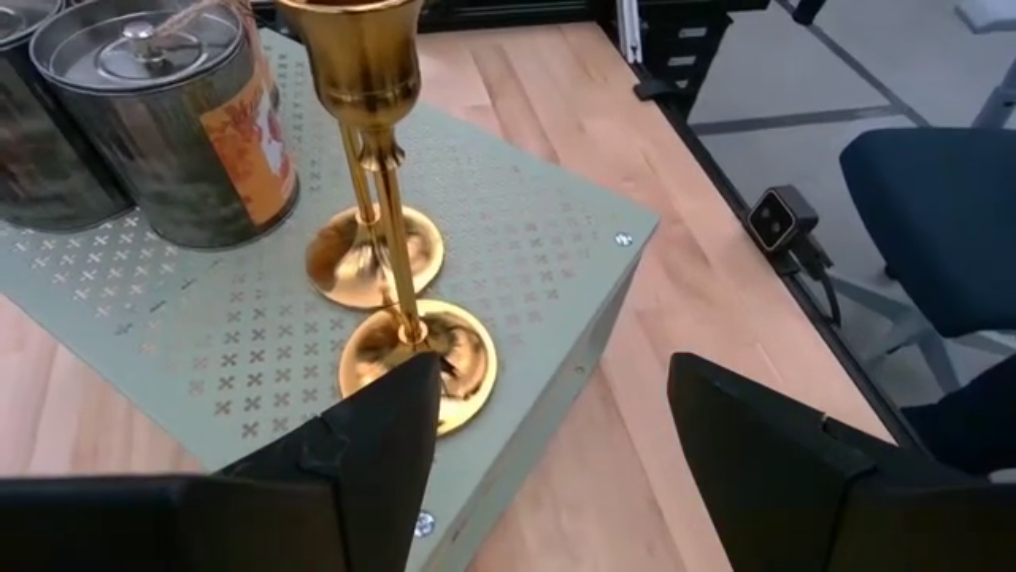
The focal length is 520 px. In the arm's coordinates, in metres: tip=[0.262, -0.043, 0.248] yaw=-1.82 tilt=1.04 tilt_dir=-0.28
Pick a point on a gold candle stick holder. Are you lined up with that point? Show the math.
Gold candle stick holder: at (357, 32)
Going straight down, the gripper lands at: (528, 523)
Offset right in the image ~ -0.042 m
Offset up in the image ~ 0.045 m
Image right, in the arm's axes = (cos(yaw), sin(yaw)) = (cos(-1.82), sin(-1.82)) = (-0.247, -0.969)
Image up, in the arm's axes = (-sin(yaw), cos(yaw)) = (0.969, -0.247)
Move = offset right * image right + offset up * image up = -0.042 * (-0.247, -0.969) + 0.045 * (0.969, -0.247) = (0.054, 0.030) m
New position = tip + move = (0.262, -0.043) + (0.054, 0.030) = (0.316, -0.013) m
Distance to move = sqrt(0.054**2 + 0.030**2) = 0.062 m
Lined up (within 0.02 m)? 0.062 >= 0.02, so no
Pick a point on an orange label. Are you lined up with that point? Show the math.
Orange label: at (242, 121)
Going straight down, the gripper lands at: (528, 523)
Offset right in the image ~ -0.126 m
Offset up in the image ~ 0.141 m
Image right, in the arm's axes = (cos(yaw), sin(yaw)) = (cos(-1.82), sin(-1.82)) = (-0.247, -0.969)
Image up, in the arm's axes = (-sin(yaw), cos(yaw)) = (0.969, -0.247)
Move = offset right * image right + offset up * image up = -0.126 * (-0.247, -0.969) + 0.141 * (0.969, -0.247) = (0.168, 0.087) m
New position = tip + move = (0.262, -0.043) + (0.168, 0.087) = (0.430, 0.044) m
Distance to move = sqrt(0.168**2 + 0.087**2) = 0.189 m
Lined up (within 0.02 m)? 0.189 >= 0.02, so no
